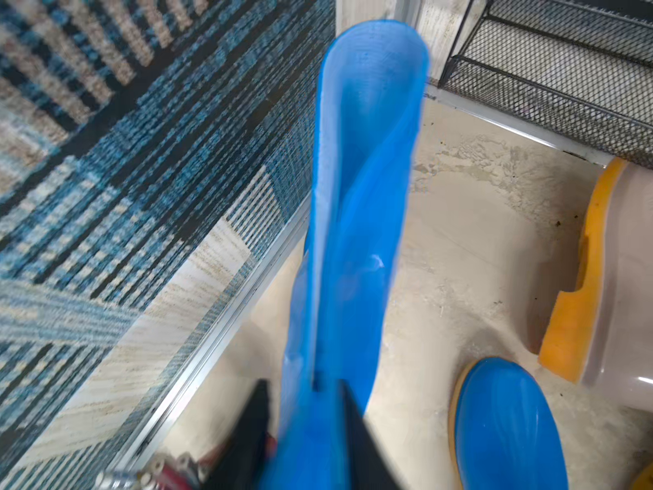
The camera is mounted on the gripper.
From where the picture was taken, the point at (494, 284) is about 13.1 inches away.
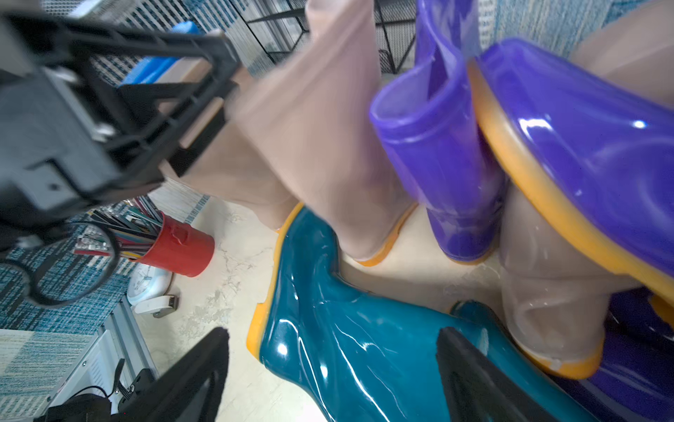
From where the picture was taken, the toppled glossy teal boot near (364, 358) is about 10.0 inches away.
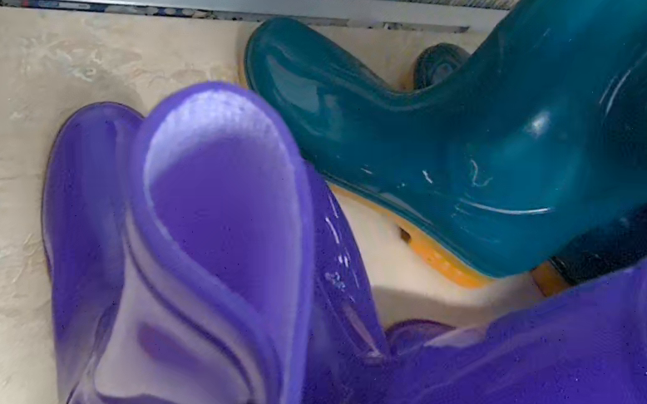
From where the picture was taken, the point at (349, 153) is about 15.0 inches away.
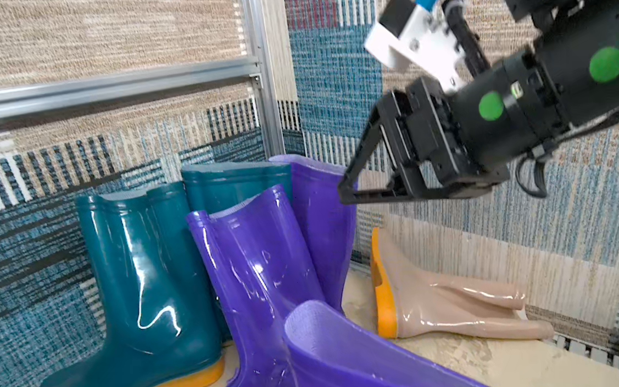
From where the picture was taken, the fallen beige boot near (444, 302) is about 22.6 inches away.
